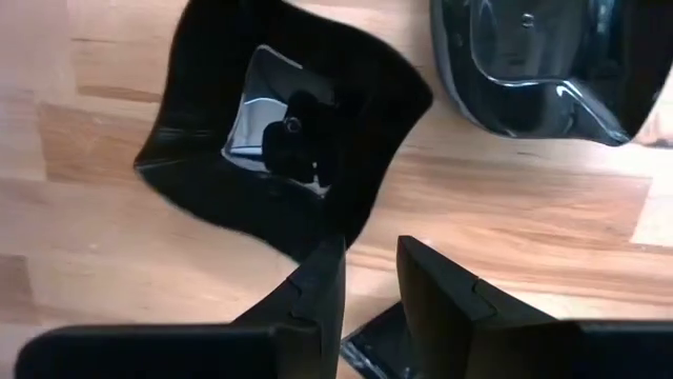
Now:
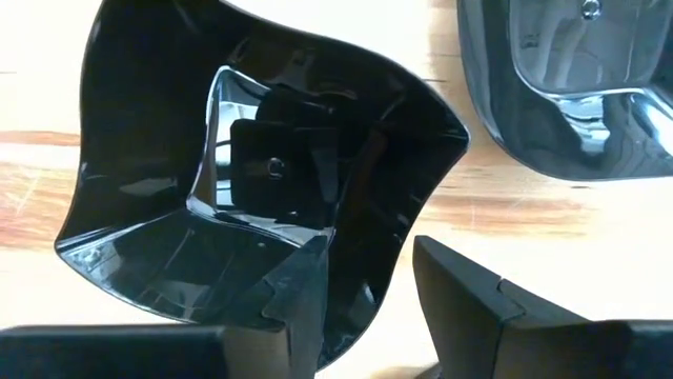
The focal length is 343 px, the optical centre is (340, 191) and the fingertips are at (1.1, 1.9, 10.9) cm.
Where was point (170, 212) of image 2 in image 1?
[210, 154]
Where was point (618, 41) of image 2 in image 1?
[546, 45]
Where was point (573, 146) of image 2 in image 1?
[512, 117]
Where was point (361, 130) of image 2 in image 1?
[359, 97]
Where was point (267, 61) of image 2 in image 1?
[294, 42]
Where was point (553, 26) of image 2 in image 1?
[500, 31]
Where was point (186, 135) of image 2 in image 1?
[230, 94]
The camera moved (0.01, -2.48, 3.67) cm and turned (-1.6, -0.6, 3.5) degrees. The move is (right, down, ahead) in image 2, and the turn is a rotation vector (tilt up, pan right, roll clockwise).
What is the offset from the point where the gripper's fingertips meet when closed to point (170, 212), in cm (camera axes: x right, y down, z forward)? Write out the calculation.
Match in image 1: (210, 154)
Lens distortion: small
With the camera's turn undone = (210, 154) rotated by (1.6, 0.6, -3.5) degrees = (211, 152)
Shift in y = 152 - 212 = -60 px
Pixels from centre = 152 - 191 = -39 px
Depth = (focal length × move down - pixels from centre × move ahead) / shift = (343 × (-2.48) - (-39) × 3.67) / (-60) = (-850.64 - (-143.13)) / (-60) = -707.51 / (-60) = 11.8 cm
Right of the camera = (x - centre x) × depth / focal length = (170 - 340) × 11.8 / 343 = -5.8 cm
Down from the camera = (y - centre y) × depth / focal length = (212 - 191) × 11.8 / 343 = 0.7 cm
From the fingertips = (right, down, depth) - fingertips = (-5.8, 0.7, 11.8) - (1.1, 1.9, 10.9) = (-6.9, -1.2, 0.9) cm
Would the fingertips close on that exact spot? no
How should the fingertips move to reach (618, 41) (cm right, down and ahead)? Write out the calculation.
Match in image 1: (546, 45)
Lens distortion: small
With the camera's turn undone = (546, 45) rotated by (1.6, 0.6, -3.5) degrees = (544, 20)
Shift in x = 544 - 618 = -74 px
Pixels from centre = 544 - 340 = 204 px
Depth = (focal length × move right - pixels from centre × move ahead) / shift = (343 × 0.01 - 204 × 3.67) / (-74) = (3.43 - 748.68) / (-74) = -745.25 / (-74) = 10.1 cm
Right of the camera = (x - centre x) × depth / focal length = (618 - 340) × 10.1 / 343 = 8.2 cm
Down from the camera = (y - centre y) × depth / focal length = (41 - 191) × 10.1 / 343 = -4.4 cm
From the fingertips = (right, down, depth) - fingertips = (8.2, -4.4, 10.1) - (1.1, 1.9, 10.9) = (7.1, -6.3, -0.8) cm
Would the fingertips close on that exact spot? no
